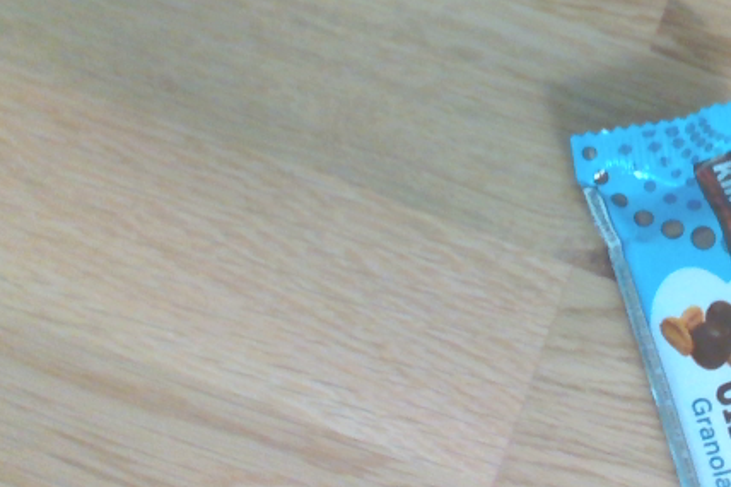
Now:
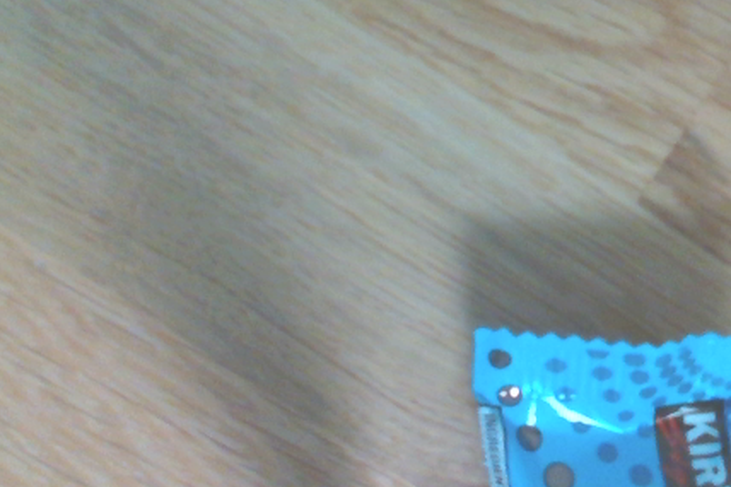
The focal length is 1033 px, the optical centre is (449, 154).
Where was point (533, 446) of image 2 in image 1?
[623, 204]
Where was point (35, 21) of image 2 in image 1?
[252, 24]
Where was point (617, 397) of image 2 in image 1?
[667, 161]
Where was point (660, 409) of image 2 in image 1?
[696, 165]
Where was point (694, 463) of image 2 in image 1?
[726, 191]
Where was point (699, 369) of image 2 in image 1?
[714, 132]
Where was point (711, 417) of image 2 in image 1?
[729, 164]
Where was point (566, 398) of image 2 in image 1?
[636, 169]
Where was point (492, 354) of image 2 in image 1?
[584, 151]
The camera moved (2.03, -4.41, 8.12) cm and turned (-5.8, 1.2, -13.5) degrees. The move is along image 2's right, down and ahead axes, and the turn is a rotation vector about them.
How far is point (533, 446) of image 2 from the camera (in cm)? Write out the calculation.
Same point in image 1: (623, 204)
Lens distortion: small
Without the rotation = (623, 204) rotated by (5.8, -1.2, 13.5) degrees = (597, 137)
Disparity in y = 137 − 446 = -309 px
Pixels from centre = 137 − 154 = -17 px
Depth = (focal length × move down − pixels from centre × move ahead) / disparity = (1033 × (-4.41) − (-17) × 8.12) / (-309) = (-4555.53 − (-138.04)) / (-309) = -4417.49 / (-309) = 14.3 cm
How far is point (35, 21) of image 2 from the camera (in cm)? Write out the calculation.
Same point in image 1: (252, 24)
Lens distortion: small
Without the rotation = (252, 24) rotated by (5.8, -1.2, 13.5) degrees = (275, -130)
Disparity in x = 275 − 35 = 240 px
Pixels from centre = 275 − 449 = -174 px
Depth = (focal length × move right − pixels from centre × move ahead) / disparity = (1033 × 2.03 − (-174) × 8.12) / 240 = (2096.99 − (-1412.88)) / 240 = 3509.87 / 240 = 14.6 cm
